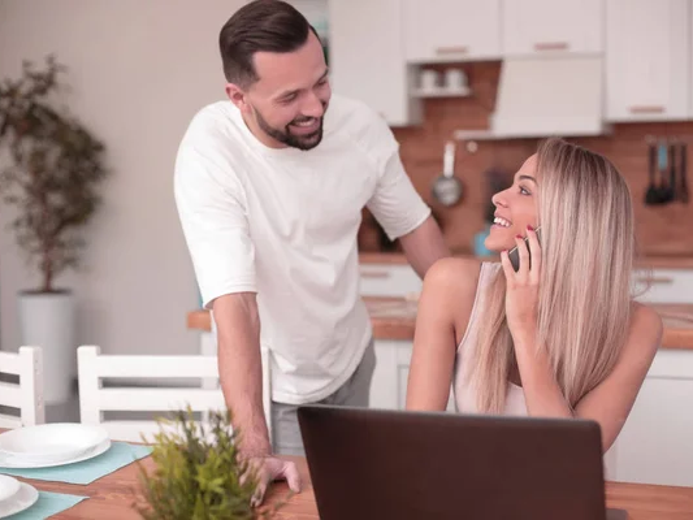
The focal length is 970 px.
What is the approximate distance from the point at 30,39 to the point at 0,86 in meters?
0.35

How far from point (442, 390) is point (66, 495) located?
712 mm

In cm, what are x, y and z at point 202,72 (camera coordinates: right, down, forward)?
(-84, -109, 563)

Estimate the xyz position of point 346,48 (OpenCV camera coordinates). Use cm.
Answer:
(0, -111, 507)

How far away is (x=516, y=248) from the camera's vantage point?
1.82m

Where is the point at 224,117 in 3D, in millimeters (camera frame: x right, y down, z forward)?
(-281, -327, 2221)

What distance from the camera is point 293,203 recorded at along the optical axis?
7.25ft

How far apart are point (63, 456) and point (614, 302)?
1.04 meters

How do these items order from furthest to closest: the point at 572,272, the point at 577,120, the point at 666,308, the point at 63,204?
the point at 63,204, the point at 577,120, the point at 666,308, the point at 572,272

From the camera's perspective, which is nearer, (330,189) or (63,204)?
(330,189)

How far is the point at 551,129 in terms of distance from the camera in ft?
15.5

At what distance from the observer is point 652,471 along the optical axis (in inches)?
107

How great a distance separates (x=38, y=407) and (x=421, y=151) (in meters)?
3.51

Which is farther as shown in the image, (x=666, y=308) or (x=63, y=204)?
(x=63, y=204)

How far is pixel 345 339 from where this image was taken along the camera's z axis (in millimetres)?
2342

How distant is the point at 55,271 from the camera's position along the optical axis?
5756mm

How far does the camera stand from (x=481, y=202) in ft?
17.4

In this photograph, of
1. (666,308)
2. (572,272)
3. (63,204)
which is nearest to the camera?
(572,272)

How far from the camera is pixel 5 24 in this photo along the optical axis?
20.0 ft

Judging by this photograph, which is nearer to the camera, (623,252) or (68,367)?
(623,252)

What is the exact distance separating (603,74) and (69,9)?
3.25m

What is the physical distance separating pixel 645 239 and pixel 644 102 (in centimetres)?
78

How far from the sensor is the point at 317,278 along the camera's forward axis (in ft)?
7.38
